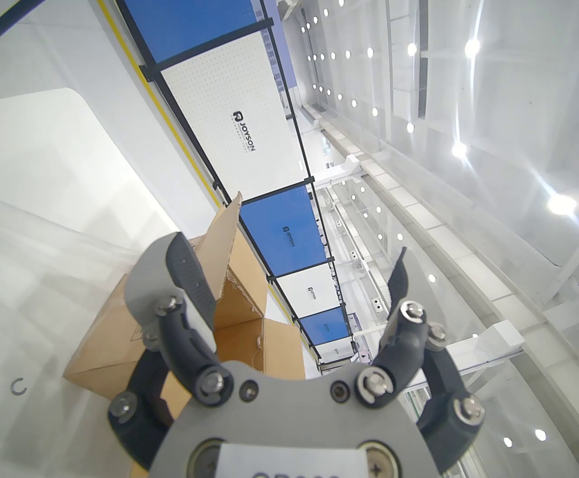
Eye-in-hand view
Which object lies further away from the lens, the box at pixel (244, 326) or pixel (237, 64)?
The more distant is pixel (237, 64).
For this photo, is pixel (340, 155) or pixel (401, 105) closer to the camera?
It's pixel (401, 105).
Which of the two, pixel (181, 146) or pixel (361, 5), is further from the camera?
It would be pixel (361, 5).
Which is farther from the spot the photo was taken from, pixel (426, 106) or pixel (246, 257)?
I'd go with pixel (426, 106).
